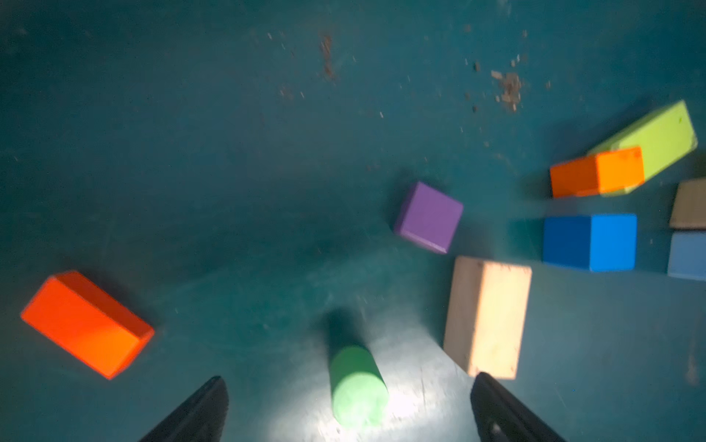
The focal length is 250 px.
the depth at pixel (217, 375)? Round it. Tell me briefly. Depth: 0.14m.
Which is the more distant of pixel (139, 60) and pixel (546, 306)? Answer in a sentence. My answer is pixel (546, 306).
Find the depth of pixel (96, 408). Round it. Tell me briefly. 0.14m or so.
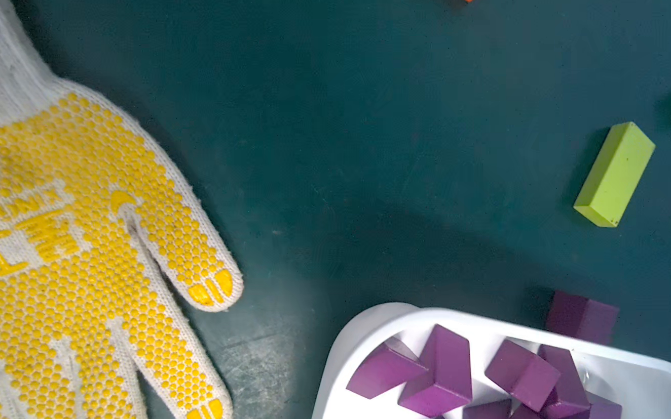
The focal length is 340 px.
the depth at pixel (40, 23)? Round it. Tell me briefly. Depth: 0.18m.
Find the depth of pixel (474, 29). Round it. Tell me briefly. 0.21m or so.
